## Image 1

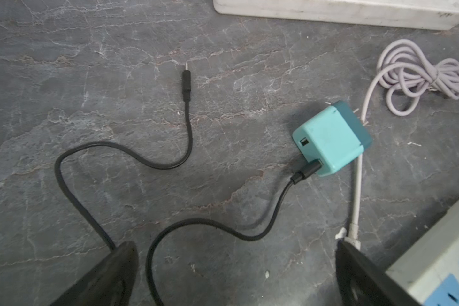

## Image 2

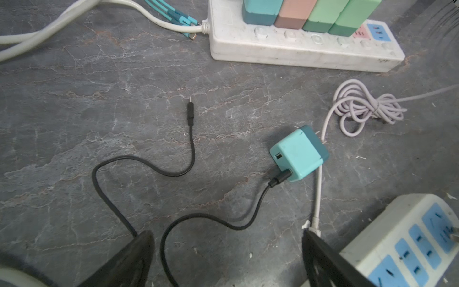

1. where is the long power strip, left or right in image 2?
right
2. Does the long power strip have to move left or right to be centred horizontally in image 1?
left
